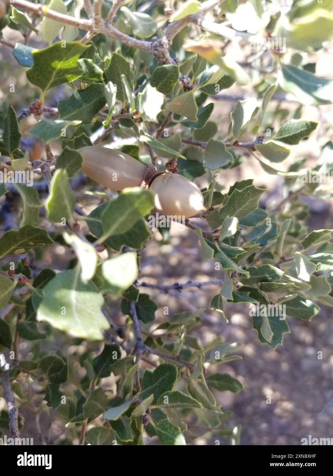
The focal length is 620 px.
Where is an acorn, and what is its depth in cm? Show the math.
Pixel: (134, 176)
Edges: (79, 151), (203, 206)
Size in pixels = sqrt((203 - 79)^2 + (206 - 151)^2) = 136 px
Actual size ≈ 2.1 cm
Distance = focal length * actual size / size in pixels = 620 * 2.1 / 136 = 9.6 cm
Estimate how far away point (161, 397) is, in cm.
9.7
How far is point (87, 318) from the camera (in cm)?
7.5
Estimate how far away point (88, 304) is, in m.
0.076
